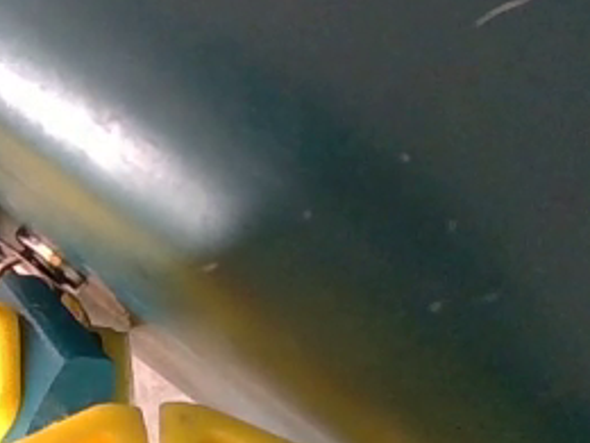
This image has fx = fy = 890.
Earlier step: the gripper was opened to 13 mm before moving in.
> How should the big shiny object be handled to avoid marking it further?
Grip gently, without scraping it.
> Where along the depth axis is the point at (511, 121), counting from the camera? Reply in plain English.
That's 5.4 centimeters.
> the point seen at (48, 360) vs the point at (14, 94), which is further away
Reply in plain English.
The more distant is the point seen at (48, 360).
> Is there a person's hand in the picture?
No, there is no hand in view.
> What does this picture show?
A close-up of a large, glossy dark teal surface, with yellow rounded parts, a smaller teal piece and some metal bits at the lower left.
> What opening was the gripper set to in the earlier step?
13 mm
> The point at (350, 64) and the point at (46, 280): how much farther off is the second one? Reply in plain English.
My estimate is 6.1 centimeters.
